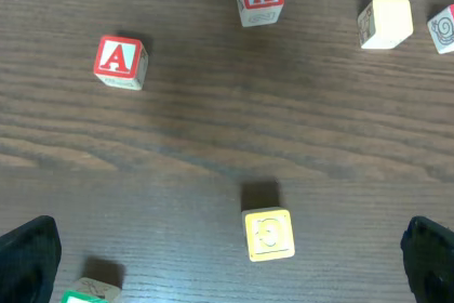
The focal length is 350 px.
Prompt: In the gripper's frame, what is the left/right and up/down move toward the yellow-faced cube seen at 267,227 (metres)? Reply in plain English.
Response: In the gripper's own frame, pointing the fingers straight at the yellow-faced cube seen at 267,227 calls for a shift of 0.026 metres right and 0.098 metres down.

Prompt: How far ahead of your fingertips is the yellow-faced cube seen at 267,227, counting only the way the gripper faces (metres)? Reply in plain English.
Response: In the gripper's forward direction, the gap from the tips to the yellow-faced cube seen at 267,227 measures 0.104 metres.

